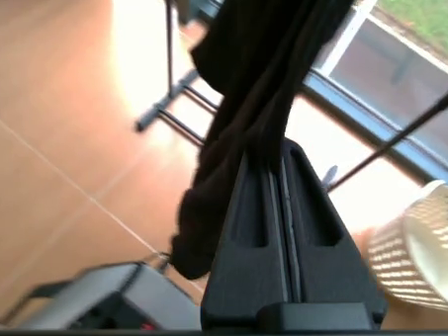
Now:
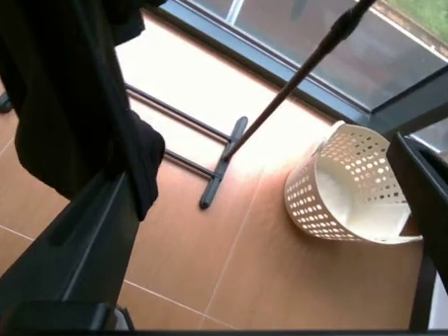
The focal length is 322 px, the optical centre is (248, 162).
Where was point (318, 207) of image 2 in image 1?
[406, 262]
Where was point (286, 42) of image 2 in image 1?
[384, 102]
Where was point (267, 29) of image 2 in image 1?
[368, 89]
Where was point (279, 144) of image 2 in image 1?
[366, 197]
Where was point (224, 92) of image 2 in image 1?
[319, 141]
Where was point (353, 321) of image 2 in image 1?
out of view
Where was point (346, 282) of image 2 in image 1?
out of view
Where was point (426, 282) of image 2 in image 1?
out of view
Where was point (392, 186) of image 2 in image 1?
out of view
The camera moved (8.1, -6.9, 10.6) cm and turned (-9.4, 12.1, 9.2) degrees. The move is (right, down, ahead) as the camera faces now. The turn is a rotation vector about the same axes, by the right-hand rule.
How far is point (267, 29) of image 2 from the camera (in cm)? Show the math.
Same point in image 1: (368, 89)
Lens distortion: small
With the camera's turn undone = (368, 89) rotated by (9.4, -12.1, -9.2) degrees = (283, 23)
Shift in x = 283 − 267 = 16 px
Pixels from centre = 283 − 248 = 35 px
Depth = (focal length × move right − pixels from centre × move ahead) / shift = (322 × 8.1 − 35 × 10.6) / 16 = (2608.2 − 371) / 16 = 2237.2 / 16 = 139.8 cm
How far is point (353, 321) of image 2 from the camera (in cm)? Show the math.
Same point in image 1: out of view, so can't triangulate
Estimated depth ≈ 131.9 cm
